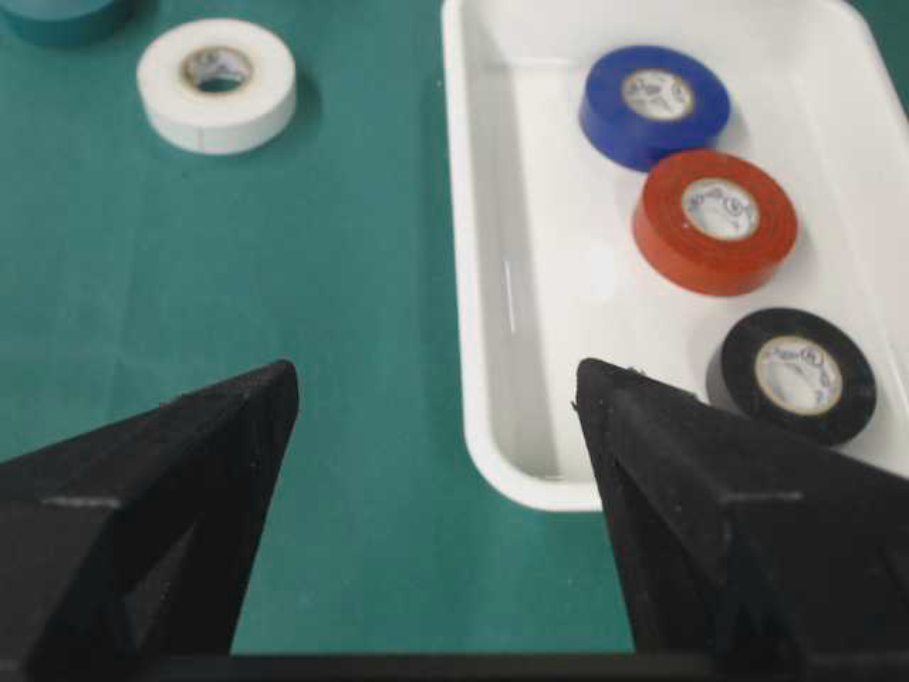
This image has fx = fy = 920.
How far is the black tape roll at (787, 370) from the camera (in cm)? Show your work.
Physical span: about 6.4 cm
Edge pixels: (722, 345), (874, 400)
Span in the image = sqrt((874 - 722)^2 + (400 - 345)^2) = 162 px
Depth = focal length * physical span / span in the image = 920 * 6.4 / 162 = 36.3 cm
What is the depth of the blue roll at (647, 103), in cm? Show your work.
Physical span: about 7.4 cm
Edge pixels: (583, 130), (715, 76)
Span in the image = sqrt((715 - 583)^2 + (130 - 76)^2) = 143 px
Depth = focal length * physical span / span in the image = 920 * 7.4 / 143 = 47.6 cm
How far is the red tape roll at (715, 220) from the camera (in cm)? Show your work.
Physical span: about 7.0 cm
Edge pixels: (644, 189), (782, 258)
Span in the image = sqrt((782 - 644)^2 + (258 - 189)^2) = 154 px
Depth = focal length * physical span / span in the image = 920 * 7.0 / 154 = 41.8 cm
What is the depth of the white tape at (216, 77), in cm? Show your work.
Physical span: about 7.2 cm
Edge pixels: (140, 90), (294, 83)
Span in the image = sqrt((294 - 140)^2 + (90 - 83)^2) = 154 px
Depth = focal length * physical span / span in the image = 920 * 7.2 / 154 = 43.0 cm
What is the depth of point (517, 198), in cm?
44.6
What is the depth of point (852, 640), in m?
0.078
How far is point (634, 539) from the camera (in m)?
0.126
